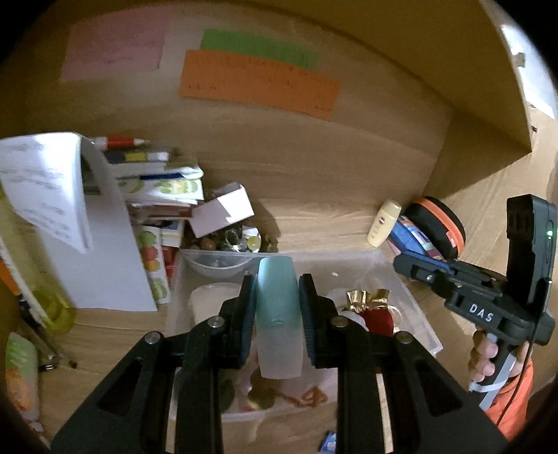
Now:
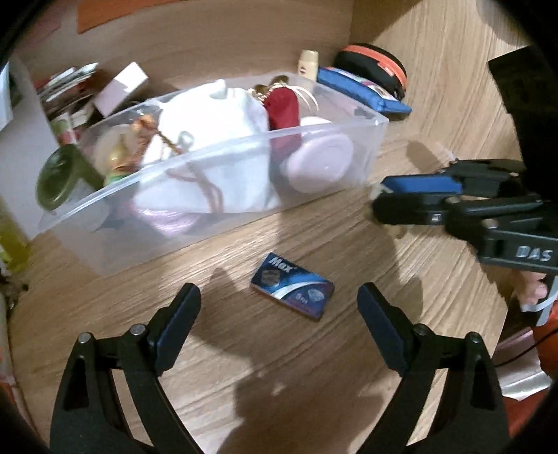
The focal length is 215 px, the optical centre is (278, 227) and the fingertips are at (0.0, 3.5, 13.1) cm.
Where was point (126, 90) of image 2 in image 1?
[229, 219]
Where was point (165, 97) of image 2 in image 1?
[271, 255]
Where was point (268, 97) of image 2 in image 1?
[369, 309]
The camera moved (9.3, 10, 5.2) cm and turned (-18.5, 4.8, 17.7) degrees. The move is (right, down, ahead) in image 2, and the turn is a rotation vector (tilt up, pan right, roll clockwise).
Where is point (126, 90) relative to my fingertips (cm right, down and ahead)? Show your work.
Match in image 1: (229, 219)
Lens distortion: too large to triangulate
Estimated depth ~ 16.6 cm
Right of the camera ~ -17.9 cm
Down from the camera ~ -16.1 cm
Offset = (right, down, depth) - fingertips = (-17.9, -16.1, 16.6) - (0.0, 3.5, 13.1) = (-17.9, -19.6, 3.5) cm
Is that point where the fingertips would close? no
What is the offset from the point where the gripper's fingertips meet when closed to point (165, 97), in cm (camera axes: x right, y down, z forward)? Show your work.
Match in image 1: (271, 255)
Lens distortion: too large to triangulate
Estimated depth ~ 17.6 cm
Right of the camera ~ -12.2 cm
Down from the camera ~ -13.8 cm
Offset = (right, down, depth) - fingertips = (-12.2, -13.8, 17.6) - (0.0, 3.5, 13.1) = (-12.2, -17.3, 4.5) cm
Is that point where the fingertips would close? no
